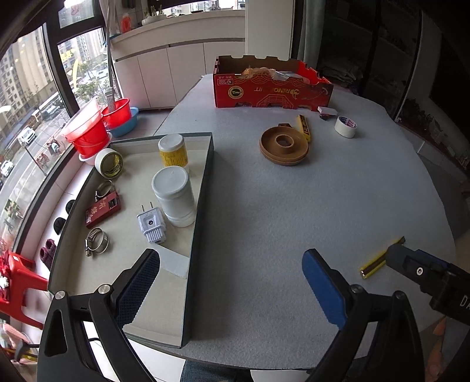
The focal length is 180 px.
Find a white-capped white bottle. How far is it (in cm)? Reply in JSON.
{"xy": [173, 195], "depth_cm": 16.4}
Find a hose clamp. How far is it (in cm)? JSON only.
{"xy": [97, 242], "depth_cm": 20.0}
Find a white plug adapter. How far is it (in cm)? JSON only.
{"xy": [151, 225], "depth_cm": 19.9}
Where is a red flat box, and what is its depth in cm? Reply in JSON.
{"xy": [103, 209], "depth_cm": 21.9}
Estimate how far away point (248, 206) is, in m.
0.24
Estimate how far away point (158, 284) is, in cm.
17.7
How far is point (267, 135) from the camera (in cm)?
29.7
